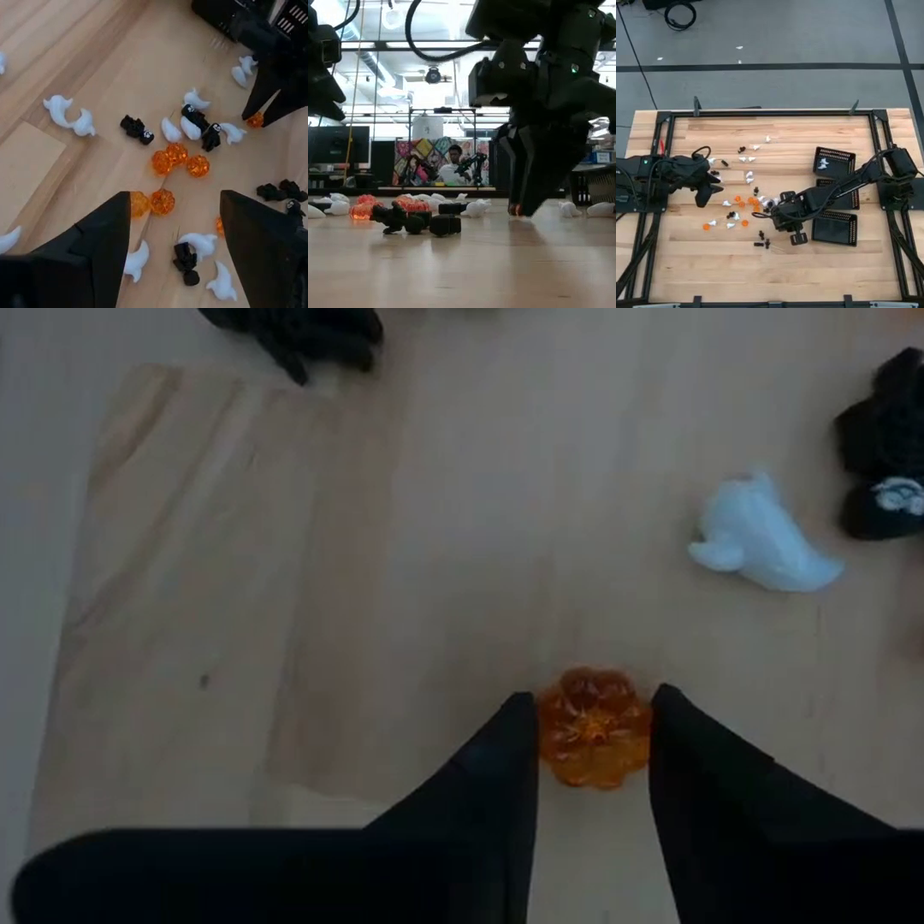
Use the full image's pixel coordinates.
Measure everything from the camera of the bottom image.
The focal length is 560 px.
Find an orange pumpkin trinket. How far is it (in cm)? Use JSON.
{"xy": [594, 730], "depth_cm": 9.8}
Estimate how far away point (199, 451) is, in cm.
11.1
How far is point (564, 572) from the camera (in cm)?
11.3
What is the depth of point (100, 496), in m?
0.11
